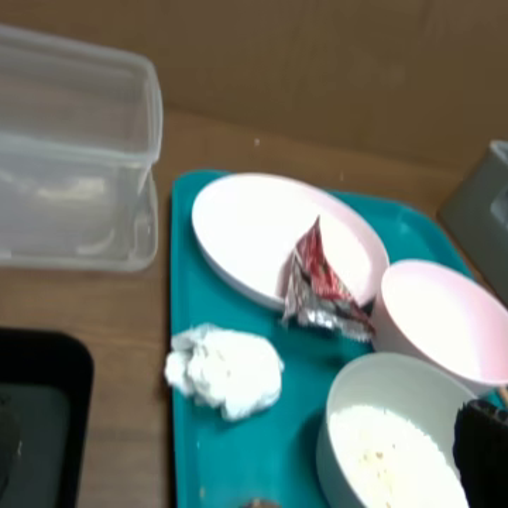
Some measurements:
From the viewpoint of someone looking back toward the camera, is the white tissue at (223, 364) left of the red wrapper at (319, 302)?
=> no
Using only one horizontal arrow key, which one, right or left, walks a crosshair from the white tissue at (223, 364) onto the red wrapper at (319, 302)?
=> right
